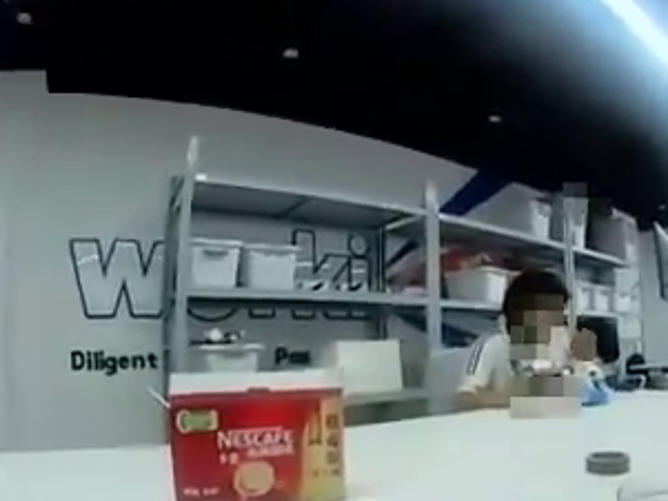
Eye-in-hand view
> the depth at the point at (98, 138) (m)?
Approx. 2.64 m
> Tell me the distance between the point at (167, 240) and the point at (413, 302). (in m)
Approx. 1.54 m
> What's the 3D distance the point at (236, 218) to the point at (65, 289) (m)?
Approx. 1.15 m
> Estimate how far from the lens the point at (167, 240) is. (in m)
Approx. 2.75 m
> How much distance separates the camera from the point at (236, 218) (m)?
Approx. 2.95 m
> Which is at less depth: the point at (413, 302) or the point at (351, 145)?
The point at (413, 302)
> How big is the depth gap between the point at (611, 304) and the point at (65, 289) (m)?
Approx. 1.53 m
